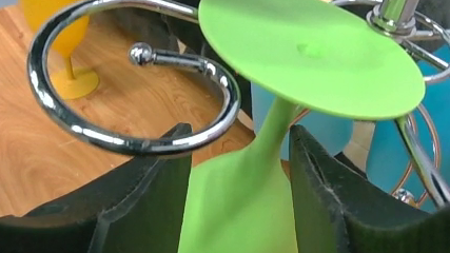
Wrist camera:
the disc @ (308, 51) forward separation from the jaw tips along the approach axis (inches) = 0.2
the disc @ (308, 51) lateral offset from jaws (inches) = right 0.9
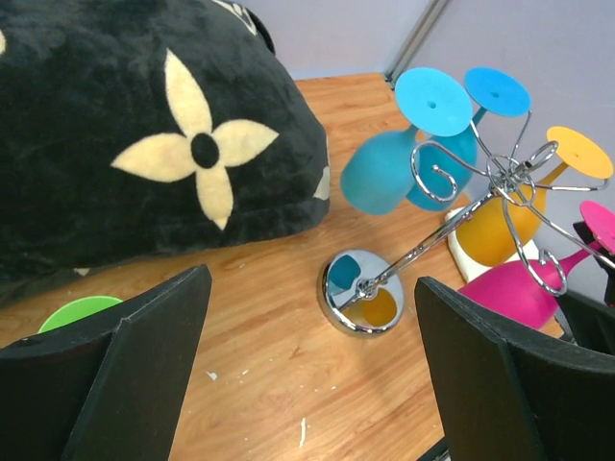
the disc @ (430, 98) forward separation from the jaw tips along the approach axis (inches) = 9.2
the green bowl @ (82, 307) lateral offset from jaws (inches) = left 7.9
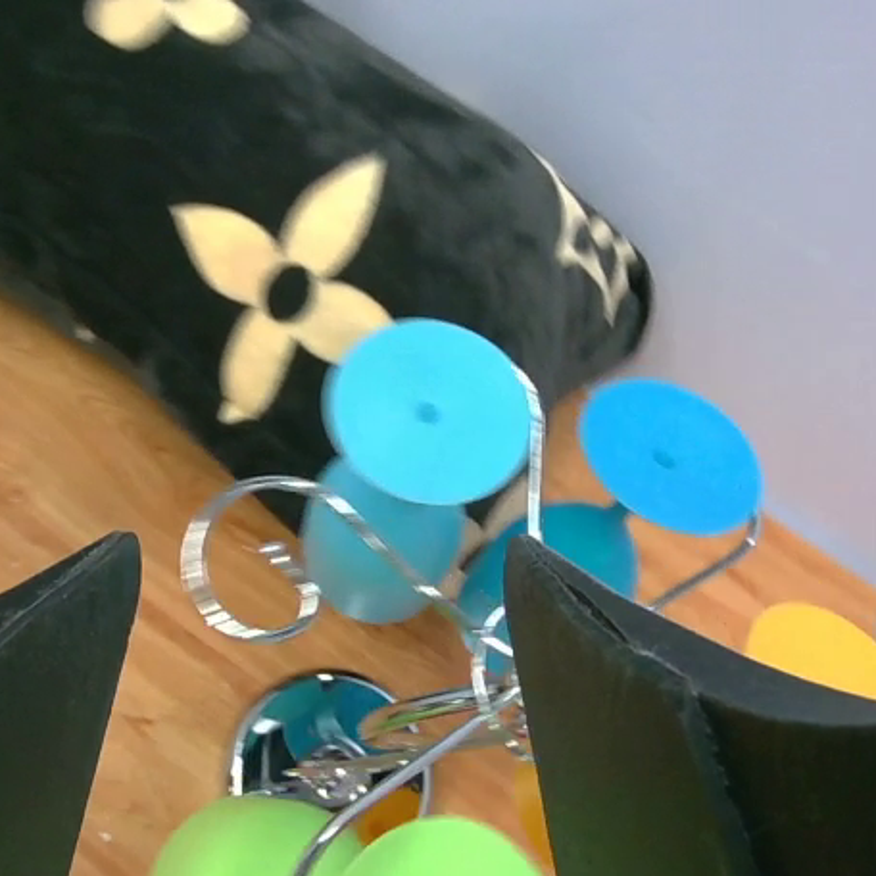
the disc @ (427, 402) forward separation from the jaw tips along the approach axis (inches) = 4.4
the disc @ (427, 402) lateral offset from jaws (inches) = right 1.3
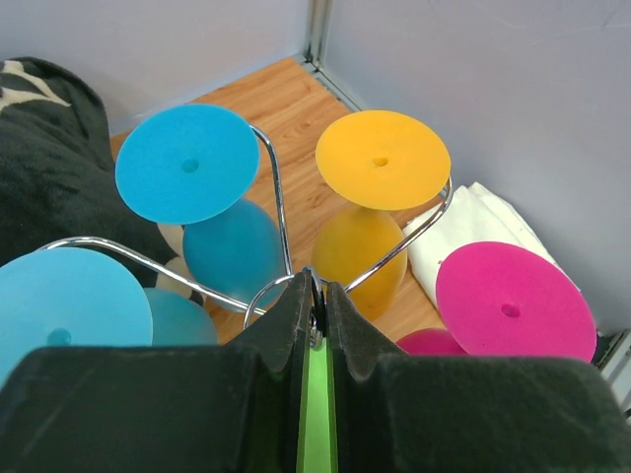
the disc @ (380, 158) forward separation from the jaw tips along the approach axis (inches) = 3.7
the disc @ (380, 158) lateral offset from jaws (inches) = right 1.2
